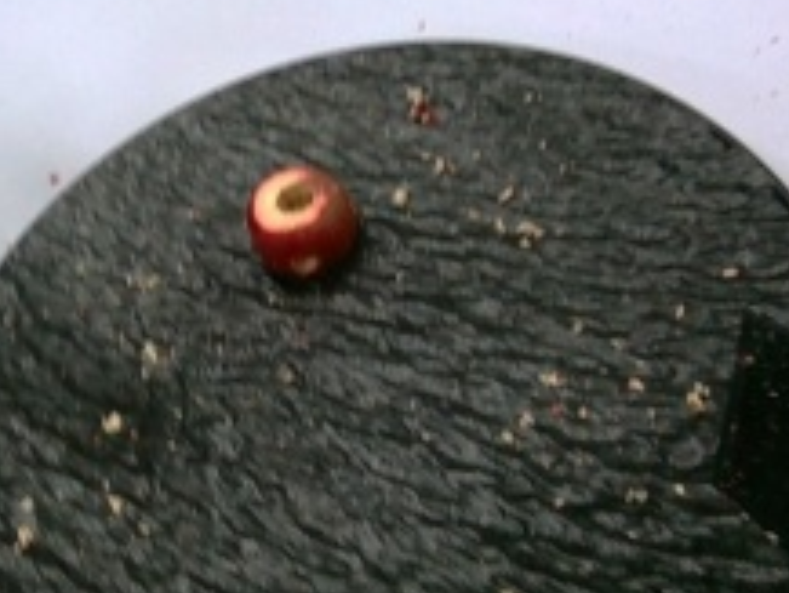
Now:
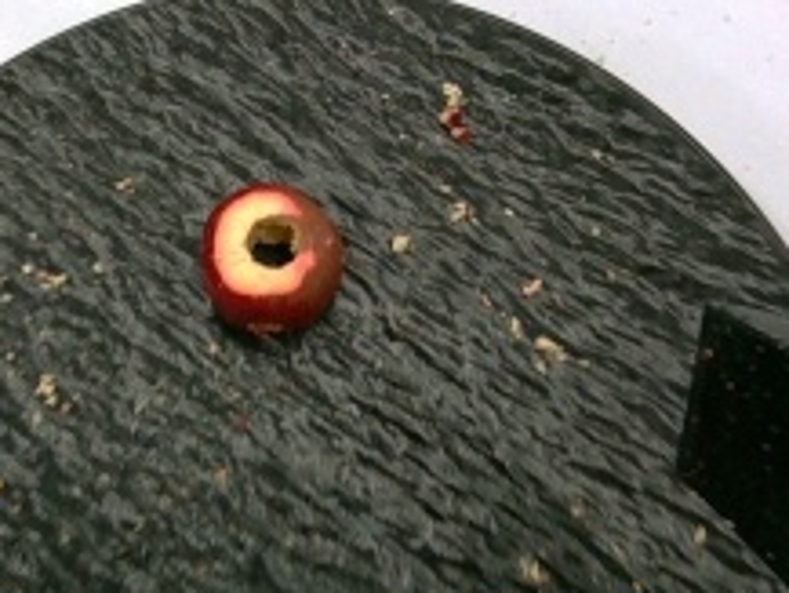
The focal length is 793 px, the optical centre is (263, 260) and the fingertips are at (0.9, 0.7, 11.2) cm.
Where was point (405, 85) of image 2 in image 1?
[381, 102]
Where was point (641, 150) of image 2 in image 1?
[563, 84]
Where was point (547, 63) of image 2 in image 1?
[478, 55]
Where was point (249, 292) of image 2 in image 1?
[282, 230]
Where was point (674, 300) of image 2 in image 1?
[621, 169]
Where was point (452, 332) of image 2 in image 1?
[451, 245]
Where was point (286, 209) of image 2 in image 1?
[302, 176]
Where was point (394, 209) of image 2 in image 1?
[391, 180]
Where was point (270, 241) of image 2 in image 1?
[295, 200]
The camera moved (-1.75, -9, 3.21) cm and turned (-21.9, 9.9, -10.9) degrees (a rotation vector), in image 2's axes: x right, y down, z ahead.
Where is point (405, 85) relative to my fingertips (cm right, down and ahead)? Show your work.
In image 1: (381, 102)
Lens distortion: small
Without the rotation = (381, 102) rotated by (21.9, -9.9, 10.9) degrees = (314, -234)
Disparity in y = -234 - 85 = -319 px
Pixels from centre = -234 - 260 = -494 px
Depth = (focal length * move down - pixels from centre * move ahead) / disparity = (793 * (-9) - (-494) * 3.21) / (-319) = (-7137 - (-1585.74)) / (-319) = -5551.26 / (-319) = 17.4 cm
Right of the camera = (x - centre x) * depth / focal length = (405 - 263) * 17.4 / 793 = 3.1 cm
Down from the camera = (y - centre y) * depth / focal length = (85 - 260) * 17.4 / 793 = -3.8 cm
From the fingertips = (right, down, depth) - fingertips = (3.1, -3.8, 17.4) - (0.9, 0.7, 11.2) = (2.2, -4.5, 6.2) cm
Is that point where the fingertips would close? no
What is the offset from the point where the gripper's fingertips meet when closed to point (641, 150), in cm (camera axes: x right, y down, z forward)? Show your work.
In image 1: (563, 84)
Lens distortion: small
Without the rotation = (563, 84) rotated by (21.9, -9.9, 10.9) degrees = (509, -201)
Disparity in y = -201 - 150 = -351 px
Pixels from centre = -201 - 260 = -461 px
Depth = (focal length * move down - pixels from centre * move ahead) / disparity = (793 * (-9) - (-461) * 3.21) / (-351) = (-7137 - (-1479.81)) / (-351) = -5657.19 / (-351) = 16.1 cm
Right of the camera = (x - centre x) * depth / focal length = (641 - 263) * 16.1 / 793 = 7.7 cm
Down from the camera = (y - centre y) * depth / focal length = (150 - 260) * 16.1 / 793 = -2.2 cm
From the fingertips = (right, down, depth) - fingertips = (7.7, -2.2, 16.1) - (0.9, 0.7, 11.2) = (6.8, -2.9, 4.9) cm
Is that point where the fingertips would close? no
